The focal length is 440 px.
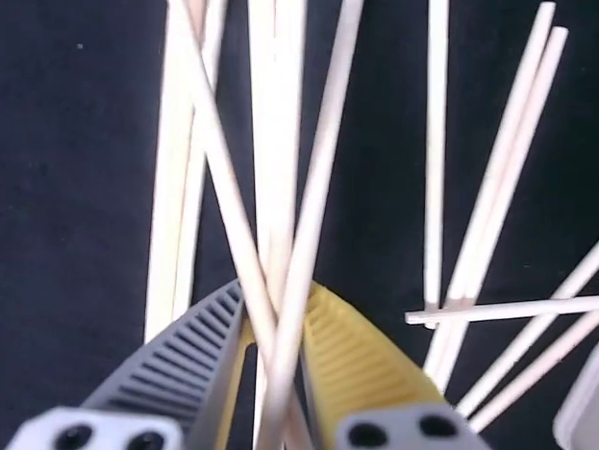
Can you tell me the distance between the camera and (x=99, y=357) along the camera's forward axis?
19.3cm

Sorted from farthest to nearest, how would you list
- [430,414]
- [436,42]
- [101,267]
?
[101,267] > [436,42] > [430,414]

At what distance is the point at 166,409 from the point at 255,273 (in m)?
0.042

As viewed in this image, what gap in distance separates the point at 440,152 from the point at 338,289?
0.067m

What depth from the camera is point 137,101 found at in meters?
0.151

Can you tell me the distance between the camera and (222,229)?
17.1 cm

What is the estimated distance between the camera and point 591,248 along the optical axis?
0.570 ft

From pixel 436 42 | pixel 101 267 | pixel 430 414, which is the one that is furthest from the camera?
pixel 101 267

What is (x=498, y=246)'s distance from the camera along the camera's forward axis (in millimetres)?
173

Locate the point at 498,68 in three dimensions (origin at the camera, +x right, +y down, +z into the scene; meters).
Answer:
(0.067, -0.053, 0.149)

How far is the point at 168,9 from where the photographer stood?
0.140 meters

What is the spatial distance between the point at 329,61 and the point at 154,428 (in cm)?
12.2

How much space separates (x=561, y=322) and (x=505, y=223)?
0.053 metres

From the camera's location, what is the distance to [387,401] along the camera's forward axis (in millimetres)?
83

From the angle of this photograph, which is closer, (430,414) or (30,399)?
(430,414)

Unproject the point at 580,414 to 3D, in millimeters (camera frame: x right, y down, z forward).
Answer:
(122, 82, 194)

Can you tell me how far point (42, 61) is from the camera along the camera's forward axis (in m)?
0.145

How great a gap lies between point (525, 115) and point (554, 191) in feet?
0.105

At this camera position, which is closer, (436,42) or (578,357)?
(436,42)

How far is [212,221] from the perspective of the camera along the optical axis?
170 mm

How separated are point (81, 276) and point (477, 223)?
159 mm

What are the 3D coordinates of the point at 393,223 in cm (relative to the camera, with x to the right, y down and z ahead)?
(3.6, -0.1, 17.0)
